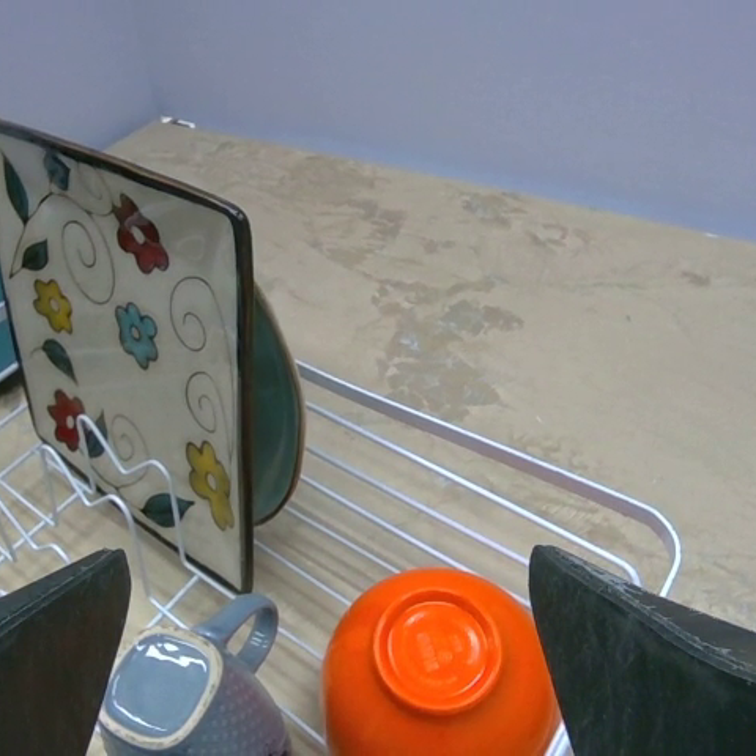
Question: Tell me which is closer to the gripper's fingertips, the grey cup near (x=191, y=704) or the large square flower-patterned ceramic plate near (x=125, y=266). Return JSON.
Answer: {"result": "grey cup"}

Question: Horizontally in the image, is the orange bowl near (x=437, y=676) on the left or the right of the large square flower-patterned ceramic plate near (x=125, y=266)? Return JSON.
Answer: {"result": "right"}

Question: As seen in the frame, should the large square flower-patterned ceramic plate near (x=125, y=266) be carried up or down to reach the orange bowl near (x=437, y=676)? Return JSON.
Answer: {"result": "down"}

